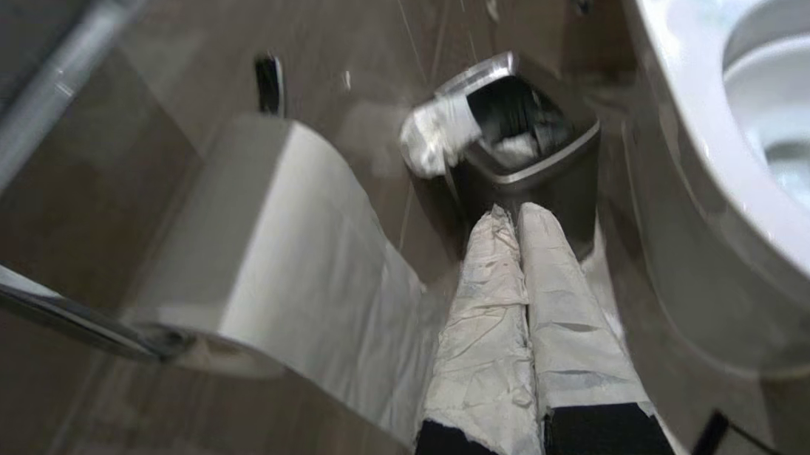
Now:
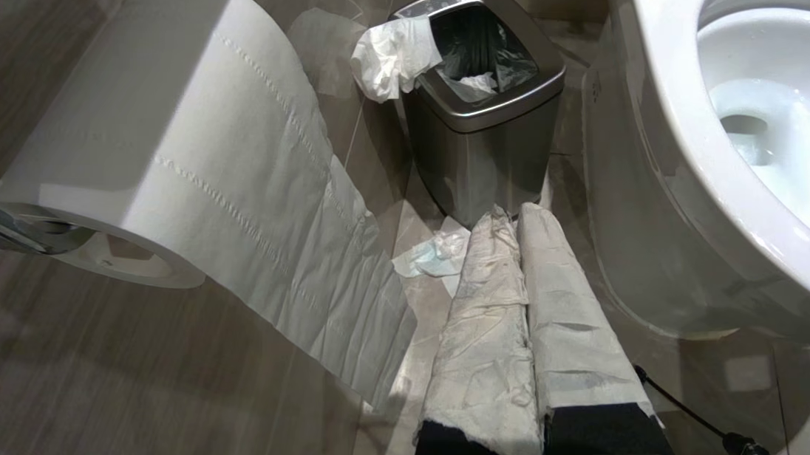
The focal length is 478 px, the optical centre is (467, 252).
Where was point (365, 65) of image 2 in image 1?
[412, 145]
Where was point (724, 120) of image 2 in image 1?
[770, 148]
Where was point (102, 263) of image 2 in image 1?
[204, 363]
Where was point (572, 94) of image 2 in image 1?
[613, 140]
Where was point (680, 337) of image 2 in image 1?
[761, 378]
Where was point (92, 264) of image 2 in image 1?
[196, 365]
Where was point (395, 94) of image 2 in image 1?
[441, 169]
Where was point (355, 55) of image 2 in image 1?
[402, 138]
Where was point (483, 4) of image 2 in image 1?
[515, 76]
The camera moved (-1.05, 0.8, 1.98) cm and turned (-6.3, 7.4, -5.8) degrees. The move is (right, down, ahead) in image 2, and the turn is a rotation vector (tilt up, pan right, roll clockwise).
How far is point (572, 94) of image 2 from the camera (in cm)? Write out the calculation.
Same point in image 1: (613, 140)
Lens distortion: small
With the camera's turn undone = (613, 140) rotated by (6.3, -7.4, 5.8) degrees = (564, 100)
Parallax in x = 564 - 572 = -8 px, too small to triangulate
Depth by eye: about 99.0 cm
